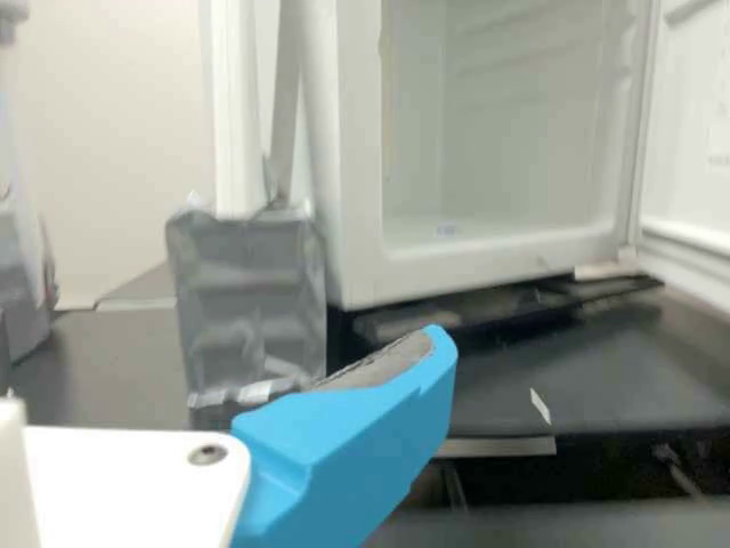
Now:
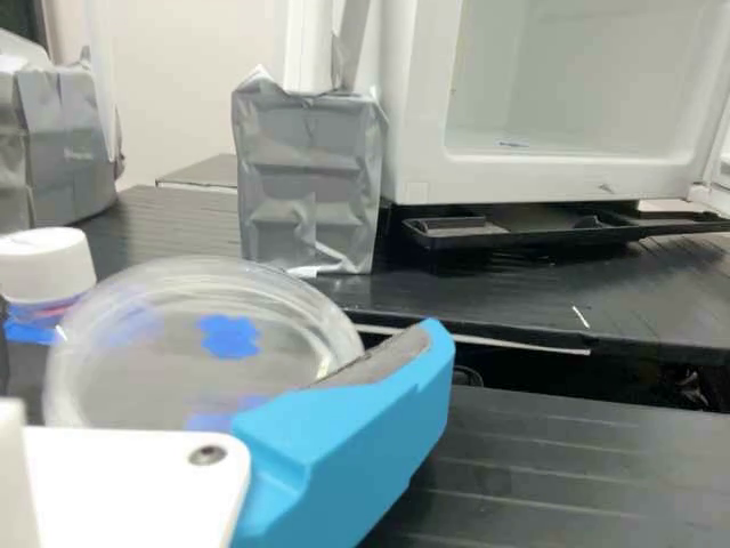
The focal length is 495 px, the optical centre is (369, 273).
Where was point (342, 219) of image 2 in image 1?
[290, 333]
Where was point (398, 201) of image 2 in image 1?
[346, 304]
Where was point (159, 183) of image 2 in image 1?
[97, 305]
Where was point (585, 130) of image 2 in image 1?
[514, 206]
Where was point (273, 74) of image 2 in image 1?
[205, 200]
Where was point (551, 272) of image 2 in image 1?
[505, 354]
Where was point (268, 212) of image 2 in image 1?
[212, 338]
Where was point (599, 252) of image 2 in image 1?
[547, 325]
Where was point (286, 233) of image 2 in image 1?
[233, 357]
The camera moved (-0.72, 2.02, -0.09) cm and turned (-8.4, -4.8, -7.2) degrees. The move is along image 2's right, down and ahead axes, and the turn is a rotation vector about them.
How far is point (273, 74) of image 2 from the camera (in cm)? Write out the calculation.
Match in image 1: (205, 200)
Lens distortion: small
With the camera's turn undone = (205, 200) rotated by (8.4, 4.8, 7.2) degrees = (260, 108)
Parallax in y = 108 - 74 = 34 px
Pixels from centre = 108 - 273 = -165 px
Depth = (focal length * move down - pixels from centre * move ahead) / parallax = (495 * 2.02 - (-165) * (-0.09)) / 34 = (999.9 - 14.85) / 34 = 985.05 / 34 = 29.0 cm
